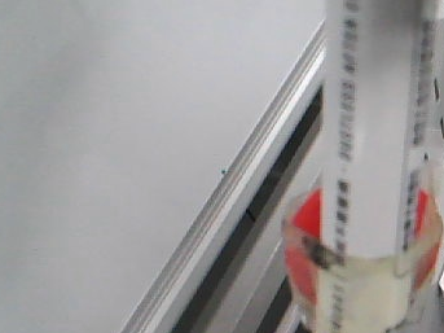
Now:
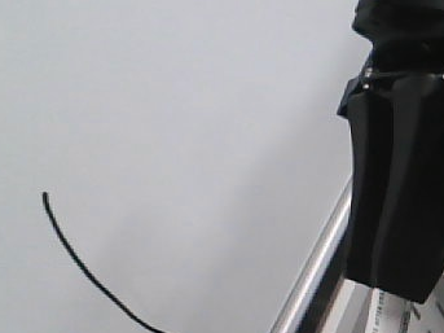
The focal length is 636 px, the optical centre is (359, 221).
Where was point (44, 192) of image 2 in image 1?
out of view
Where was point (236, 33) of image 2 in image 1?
out of view
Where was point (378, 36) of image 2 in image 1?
moved
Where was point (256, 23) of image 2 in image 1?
out of view
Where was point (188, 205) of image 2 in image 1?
out of view
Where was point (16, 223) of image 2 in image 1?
out of view
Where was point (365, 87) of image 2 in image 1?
moved
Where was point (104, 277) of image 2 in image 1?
out of view
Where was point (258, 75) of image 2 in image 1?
out of view
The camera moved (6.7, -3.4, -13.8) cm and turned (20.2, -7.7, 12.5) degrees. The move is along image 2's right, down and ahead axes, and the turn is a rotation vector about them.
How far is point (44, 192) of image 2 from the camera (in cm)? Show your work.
In image 1: out of view, so can't triangulate
Estimated depth ≈ 31.3 cm
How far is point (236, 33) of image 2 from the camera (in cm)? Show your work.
In image 1: out of view, so can't triangulate
Estimated depth ≈ 44.7 cm
